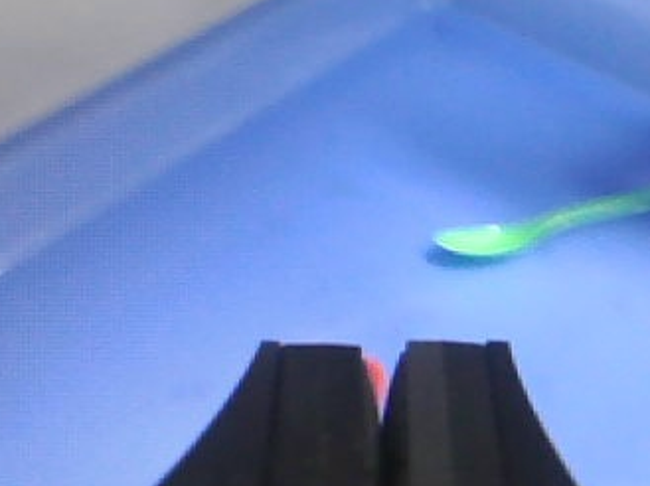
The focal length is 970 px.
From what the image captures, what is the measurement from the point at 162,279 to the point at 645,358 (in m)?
0.148

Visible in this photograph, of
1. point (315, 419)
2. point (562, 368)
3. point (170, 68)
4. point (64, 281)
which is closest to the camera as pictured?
point (315, 419)

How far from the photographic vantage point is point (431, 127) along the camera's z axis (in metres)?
0.349

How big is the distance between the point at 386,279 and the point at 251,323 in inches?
1.68

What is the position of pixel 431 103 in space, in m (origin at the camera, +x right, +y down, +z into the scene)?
(0.040, -0.052, 0.358)

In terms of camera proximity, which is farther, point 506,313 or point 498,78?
point 498,78

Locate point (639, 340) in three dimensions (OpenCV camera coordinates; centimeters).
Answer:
(8.8, 2.7, 27.1)

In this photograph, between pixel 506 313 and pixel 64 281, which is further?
pixel 64 281

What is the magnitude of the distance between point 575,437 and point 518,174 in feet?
0.332

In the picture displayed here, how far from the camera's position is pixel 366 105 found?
362 millimetres

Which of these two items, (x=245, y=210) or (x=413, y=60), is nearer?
(x=245, y=210)

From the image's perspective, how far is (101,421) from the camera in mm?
279

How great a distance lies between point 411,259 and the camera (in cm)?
30.4

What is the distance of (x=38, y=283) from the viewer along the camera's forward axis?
320 mm

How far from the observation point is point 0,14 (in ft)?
1.477

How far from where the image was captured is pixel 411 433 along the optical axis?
9.5cm

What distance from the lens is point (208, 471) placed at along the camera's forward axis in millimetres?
88

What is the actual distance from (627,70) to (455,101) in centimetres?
6.3

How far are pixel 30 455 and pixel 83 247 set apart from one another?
0.077 metres

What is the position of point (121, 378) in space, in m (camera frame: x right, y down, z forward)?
(-0.058, 0.038, 0.289)

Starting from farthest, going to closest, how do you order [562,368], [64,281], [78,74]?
[78,74], [64,281], [562,368]

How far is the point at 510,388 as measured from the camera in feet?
0.339

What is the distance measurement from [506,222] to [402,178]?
0.136 ft
